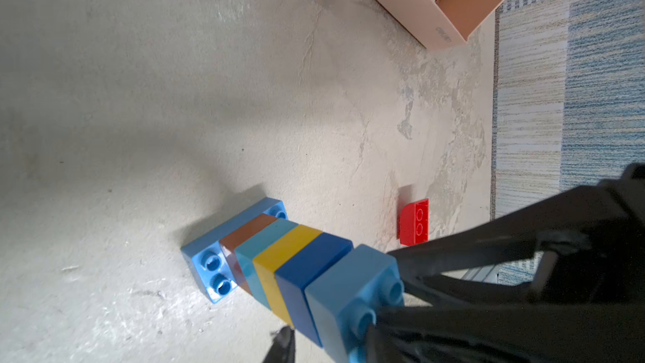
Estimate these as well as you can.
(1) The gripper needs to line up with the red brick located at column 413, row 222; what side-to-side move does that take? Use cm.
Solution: right 8.7 cm
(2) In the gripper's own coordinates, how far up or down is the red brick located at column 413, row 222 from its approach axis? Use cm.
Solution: down 9.0 cm
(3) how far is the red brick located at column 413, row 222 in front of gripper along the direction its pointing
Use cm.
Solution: 19.5 cm
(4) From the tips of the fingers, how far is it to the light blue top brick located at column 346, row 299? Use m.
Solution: 0.015 m
